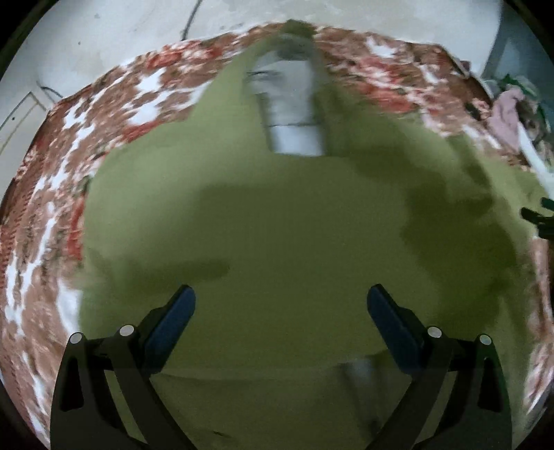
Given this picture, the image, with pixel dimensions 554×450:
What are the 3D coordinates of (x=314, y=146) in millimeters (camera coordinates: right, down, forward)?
(44, -110, 267)

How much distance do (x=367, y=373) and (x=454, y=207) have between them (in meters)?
0.25

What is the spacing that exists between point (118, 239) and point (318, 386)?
0.844 feet

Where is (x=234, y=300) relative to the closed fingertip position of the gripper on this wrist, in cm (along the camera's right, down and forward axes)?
(-4.2, 2.9, 4.9)

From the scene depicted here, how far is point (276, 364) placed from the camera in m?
0.15

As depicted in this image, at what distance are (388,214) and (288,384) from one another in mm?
201

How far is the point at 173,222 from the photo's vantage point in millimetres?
213

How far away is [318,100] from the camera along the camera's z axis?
11.49 inches

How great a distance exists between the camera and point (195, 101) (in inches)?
13.09

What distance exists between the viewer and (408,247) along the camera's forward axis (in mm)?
201

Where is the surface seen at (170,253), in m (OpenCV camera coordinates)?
(-0.115, 0.025, 0.199)

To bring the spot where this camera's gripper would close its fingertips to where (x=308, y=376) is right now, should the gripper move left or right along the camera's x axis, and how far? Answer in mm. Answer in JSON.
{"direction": "right", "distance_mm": 23}

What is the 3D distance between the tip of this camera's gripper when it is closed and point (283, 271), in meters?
0.06

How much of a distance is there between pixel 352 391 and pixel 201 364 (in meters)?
0.14

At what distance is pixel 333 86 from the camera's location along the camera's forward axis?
1.014 feet

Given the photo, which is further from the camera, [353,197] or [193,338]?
[353,197]

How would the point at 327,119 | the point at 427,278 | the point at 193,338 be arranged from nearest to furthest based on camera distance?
the point at 193,338, the point at 427,278, the point at 327,119

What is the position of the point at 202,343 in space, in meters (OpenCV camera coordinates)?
(-0.069, 0.101, 0.159)

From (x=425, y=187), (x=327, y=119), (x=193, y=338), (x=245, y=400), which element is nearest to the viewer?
(x=245, y=400)

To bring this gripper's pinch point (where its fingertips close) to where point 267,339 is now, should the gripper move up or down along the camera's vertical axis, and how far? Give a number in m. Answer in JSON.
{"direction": "down", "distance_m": 0.059}

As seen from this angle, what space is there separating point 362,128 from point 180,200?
25.5 centimetres

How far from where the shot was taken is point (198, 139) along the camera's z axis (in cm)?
24.9

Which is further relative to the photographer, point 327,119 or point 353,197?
point 327,119

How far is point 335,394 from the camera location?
13.7 cm

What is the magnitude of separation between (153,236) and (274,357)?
0.17 metres

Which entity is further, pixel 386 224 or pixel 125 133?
pixel 125 133

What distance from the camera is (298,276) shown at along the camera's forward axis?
0.19m
